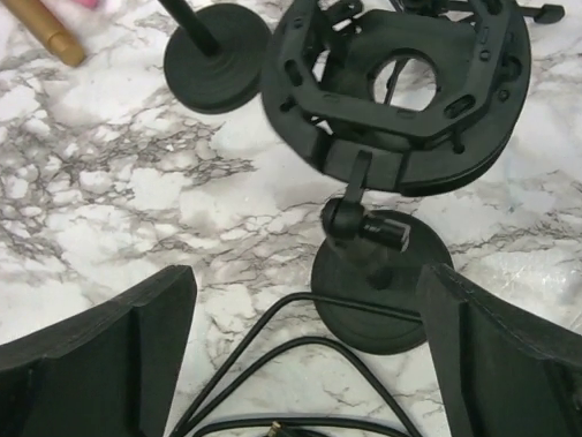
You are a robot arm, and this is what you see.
Input: What distance separates point x=28, y=419 from the camera? Round it.
Output: The depth is 0.07 m.
Input: Tell me the distance from the viewpoint to point x=371, y=110. Round it.
Output: I'd say 0.17 m.
Input: At what distance from the camera does point x=136, y=185 appear? Round it.
Output: About 0.44 m.
Input: Is point x=73, y=16 further back in the scene than point x=98, y=233? (Y/N)
Output: Y.
Input: What's the z-distance of point x=160, y=185 from the camera? Round it.
Output: Its depth is about 0.43 m.
Input: What's the length of the vector from point x=417, y=102 to point x=160, y=185? Round it.
Output: Estimated: 0.24 m.
Input: 0.2 m — is point x=417, y=102 closer than that to the camera? (Y/N)
Output: N.
